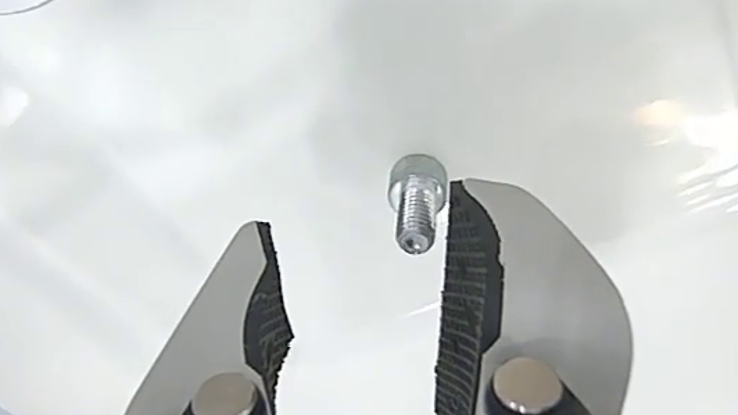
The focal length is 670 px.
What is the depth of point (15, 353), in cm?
20.0
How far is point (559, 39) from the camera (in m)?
0.123
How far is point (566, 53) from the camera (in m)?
0.125
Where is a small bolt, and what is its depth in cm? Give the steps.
Pixel: (416, 208)
Edge pixels: (418, 154), (418, 254)
Size in pixels = 254 - 154 = 100 px
Actual size ≈ 2.1 cm
Depth = focal length · actual size / size in pixels = 670 · 2.1 / 100 = 14.1 cm
